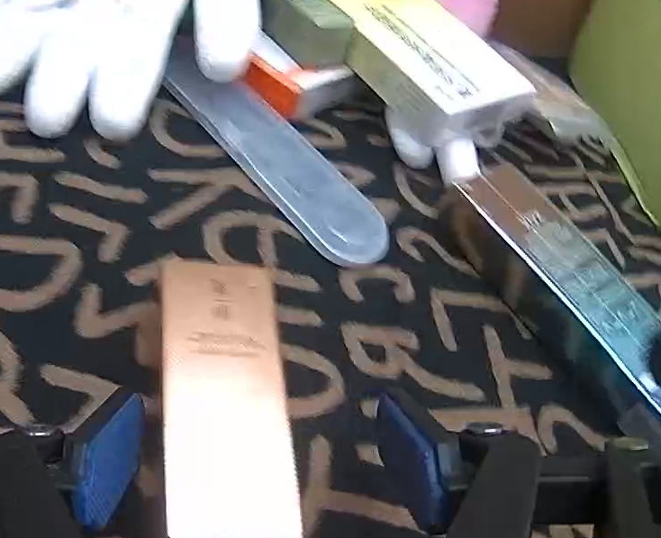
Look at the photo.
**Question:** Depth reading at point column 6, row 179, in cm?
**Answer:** 20.8 cm, roughly.

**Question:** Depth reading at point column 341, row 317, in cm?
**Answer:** 21.7 cm, roughly.

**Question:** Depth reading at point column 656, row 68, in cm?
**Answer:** 33.0 cm, roughly.

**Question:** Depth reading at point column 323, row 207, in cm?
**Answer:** 24.0 cm, roughly.

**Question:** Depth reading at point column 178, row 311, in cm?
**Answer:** 16.6 cm, roughly.

